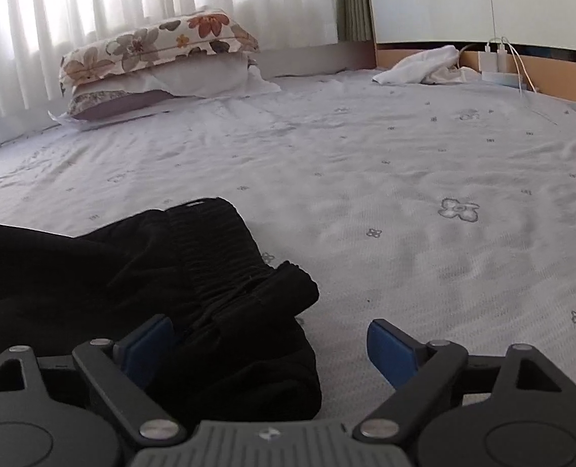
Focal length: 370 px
Question: Tell me how far into the scene point (50, 19) sits, measured from the camera.
A) 24.3 inches
B) 50.8 inches
Answer: B

Question: Depth to point (175, 357), please.
A) 2.6 inches
B) 0.6 inches
C) 5.3 inches
D) 1.3 inches
Answer: C

Question: I need to know: is point (472, 93) over 68 inches from the camera?
A) No
B) Yes
Answer: A

Question: Point (291, 401) — depth?
A) 7.3 inches
B) 10.4 inches
C) 5.2 inches
D) 14.7 inches
Answer: C

Question: If you stretched a string from point (239, 267) straight to point (440, 102), how long would it be?
A) 26.4 inches
B) 47.6 inches
Answer: A

Question: Of point (239, 267) and point (408, 190), which sits deeper in the scene?
A) point (408, 190)
B) point (239, 267)
Answer: A

Question: camera to point (440, 102) distance pls
A) 27.8 inches
B) 42.7 inches
C) 100.4 inches
D) 65.4 inches
Answer: A

